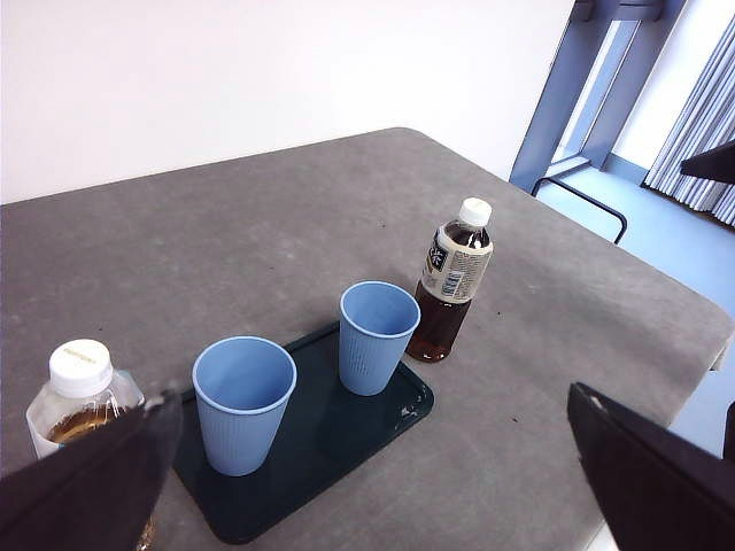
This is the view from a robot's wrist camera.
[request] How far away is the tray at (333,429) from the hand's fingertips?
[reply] Looks like 0.436 m.
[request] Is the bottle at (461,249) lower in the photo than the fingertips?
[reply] No.
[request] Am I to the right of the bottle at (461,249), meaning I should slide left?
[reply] No
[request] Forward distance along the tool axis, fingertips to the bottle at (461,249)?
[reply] 0.412 m more.
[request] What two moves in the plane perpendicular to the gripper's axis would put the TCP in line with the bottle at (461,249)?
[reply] You'd move 0.087 m right and 0.093 m down.
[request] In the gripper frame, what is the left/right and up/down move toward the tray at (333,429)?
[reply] It's 0.045 m left and 0.265 m down in the gripper's frame.
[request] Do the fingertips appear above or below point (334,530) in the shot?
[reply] In the shot, the fingertips are above point (334,530).
